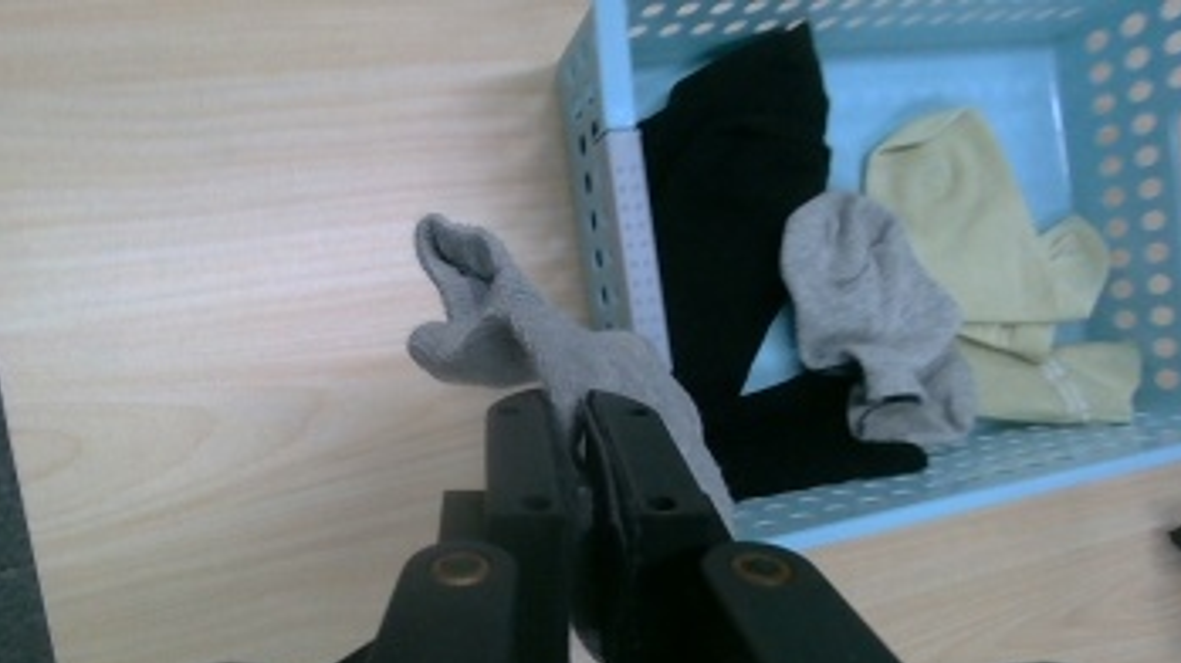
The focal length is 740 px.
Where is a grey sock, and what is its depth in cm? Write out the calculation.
Position in the image: (874, 312)
Edges: (796, 214), (955, 438)
Size in pixels = √((955 − 796)² + (438 − 214)²) = 275 px
Actual size ≈ 12.0 cm
Depth = focal length × actual size ÷ size in pixels = 740 × 12.0 ÷ 275 = 32.3 cm
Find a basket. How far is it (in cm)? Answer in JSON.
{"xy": [1084, 72], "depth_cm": 35.6}
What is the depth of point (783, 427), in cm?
32.4
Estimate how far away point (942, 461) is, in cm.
31.3
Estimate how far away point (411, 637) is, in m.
0.062
